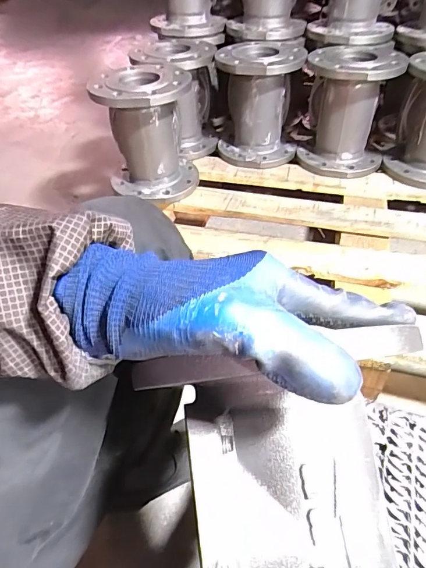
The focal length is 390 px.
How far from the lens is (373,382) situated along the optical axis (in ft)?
1.924

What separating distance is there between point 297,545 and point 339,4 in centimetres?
97.3

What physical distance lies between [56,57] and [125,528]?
243.9 centimetres

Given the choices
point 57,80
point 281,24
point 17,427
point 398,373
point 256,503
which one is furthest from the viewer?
point 57,80

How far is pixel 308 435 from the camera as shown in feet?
0.722

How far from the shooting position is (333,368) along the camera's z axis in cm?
17.1

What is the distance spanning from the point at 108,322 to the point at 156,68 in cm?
72.9

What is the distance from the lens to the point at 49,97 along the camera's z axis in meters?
1.644

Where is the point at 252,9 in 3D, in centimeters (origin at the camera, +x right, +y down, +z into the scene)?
(8.9, -62.1, 88.5)

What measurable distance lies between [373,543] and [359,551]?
1.0 centimetres

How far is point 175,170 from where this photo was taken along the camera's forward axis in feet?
2.719

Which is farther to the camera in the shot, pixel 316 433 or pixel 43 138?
pixel 43 138

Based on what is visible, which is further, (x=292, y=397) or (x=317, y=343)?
(x=292, y=397)

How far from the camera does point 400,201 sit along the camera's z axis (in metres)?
0.817

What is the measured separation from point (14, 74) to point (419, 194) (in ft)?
5.934

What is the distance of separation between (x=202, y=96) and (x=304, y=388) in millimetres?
899

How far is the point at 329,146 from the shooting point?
89.6 cm

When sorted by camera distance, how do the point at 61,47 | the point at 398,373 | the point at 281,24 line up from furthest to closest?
1. the point at 61,47
2. the point at 281,24
3. the point at 398,373

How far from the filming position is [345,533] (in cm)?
20.6

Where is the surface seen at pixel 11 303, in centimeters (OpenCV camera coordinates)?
(-10.0, 1.0, 19.5)

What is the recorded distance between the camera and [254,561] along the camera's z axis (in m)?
0.204

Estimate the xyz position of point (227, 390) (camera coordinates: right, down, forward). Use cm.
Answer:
(0.9, 6.5, 23.8)

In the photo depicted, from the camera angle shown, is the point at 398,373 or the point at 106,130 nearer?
the point at 398,373
